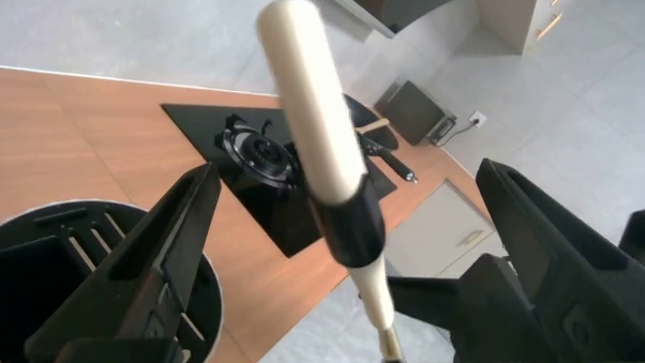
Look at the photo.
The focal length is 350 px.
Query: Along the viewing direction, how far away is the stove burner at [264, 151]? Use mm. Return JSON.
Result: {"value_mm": 772}
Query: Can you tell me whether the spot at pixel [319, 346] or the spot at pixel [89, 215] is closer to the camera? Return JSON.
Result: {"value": "spot at pixel [89, 215]"}
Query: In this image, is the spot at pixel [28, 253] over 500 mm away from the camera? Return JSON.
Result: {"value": false}
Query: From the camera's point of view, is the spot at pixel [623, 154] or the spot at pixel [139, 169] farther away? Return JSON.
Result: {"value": "spot at pixel [623, 154]"}
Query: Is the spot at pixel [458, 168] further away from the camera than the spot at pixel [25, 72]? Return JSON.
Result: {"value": true}
